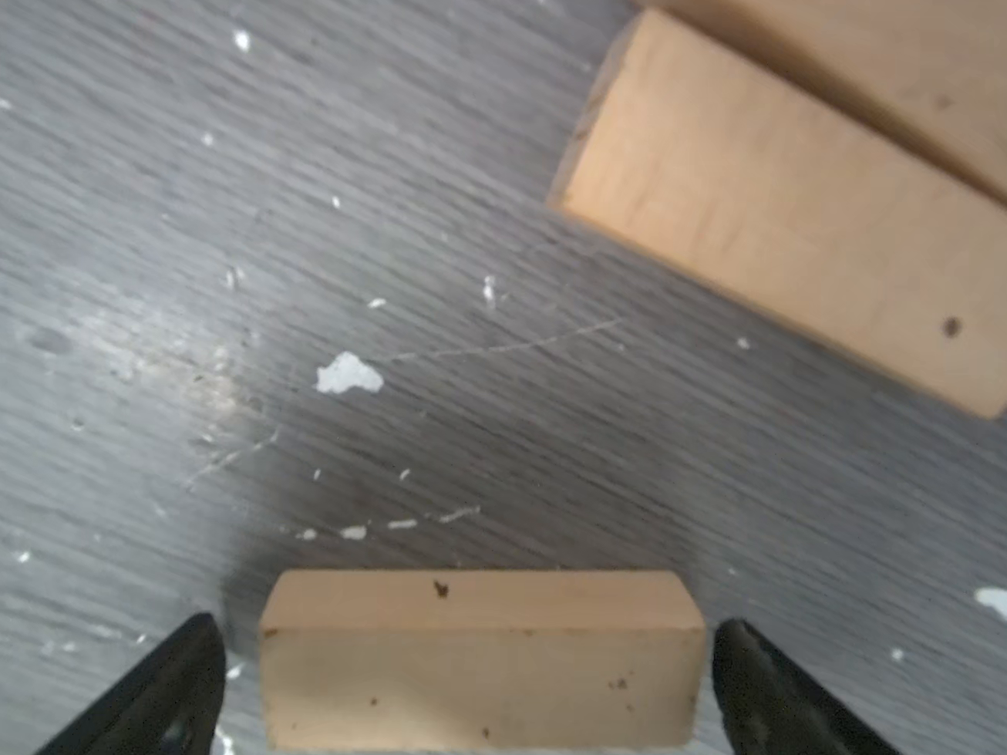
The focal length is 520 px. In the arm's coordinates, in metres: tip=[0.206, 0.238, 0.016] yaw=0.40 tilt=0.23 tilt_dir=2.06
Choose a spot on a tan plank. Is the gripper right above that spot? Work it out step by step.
Tan plank: pixel (482, 670)
Spot straight below the gripper: (465, 642)
Offset right in the image ≈ 0.003 m
Offset up in the image ≈ 0.001 m
Image right, in the arm's axes = (cos(yaw), sin(yaw)) = (cos(0.40), sin(0.40)) = (0.921, 0.389)
Image up, in the arm's axes = (-sin(yaw), cos(yaw)) = (-0.389, 0.921)
Move = offset right · image right + offset up · image up = 0.003 · (0.921, 0.389) + 0.001 · (-0.389, 0.921) = (0.002, 0.002) m
Target = tip + move = (0.206, 0.238) + (0.002, 0.002) = (0.208, 0.240) m
Distance to move = √(0.002² + 0.002²) = 0.003 m
Lined up (within 0.02 m)? 0.003 < 0.02, so yes
